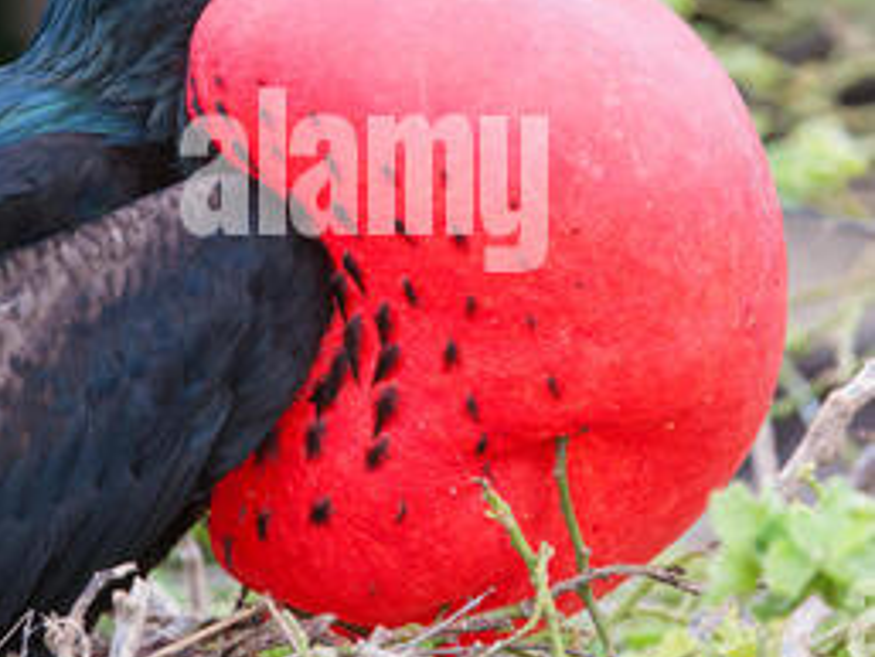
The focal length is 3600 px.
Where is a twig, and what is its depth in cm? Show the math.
Location: (577, 542)
Edge pixels: (560, 437), (607, 655)
Size in the image = √((607 - 560)² + (655 - 437)²) = 223 px
True size ≈ 8.0 cm
Depth = focal length · true size / size in the image = 3600 · 8.0 / 223 = 129.1 cm
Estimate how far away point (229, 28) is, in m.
1.310
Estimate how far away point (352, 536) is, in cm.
130.0
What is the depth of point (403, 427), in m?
1.287
